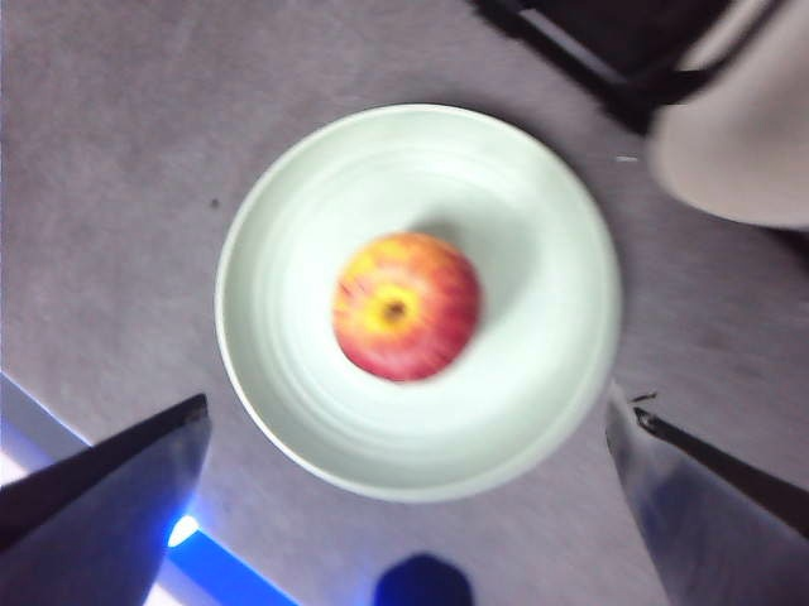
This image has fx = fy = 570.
To be level with the green plate seen at (291, 215), the gripper must still advance 181 mm.
In the pointing direction, the distance still to close between the jaws and the apple seen at (406, 307) is 111 mm.
To be in line with the apple seen at (406, 307), the fingertips should slide 3 mm to the left.
In the photo, the green plate seen at (291, 215) is found to the left of the gripper.
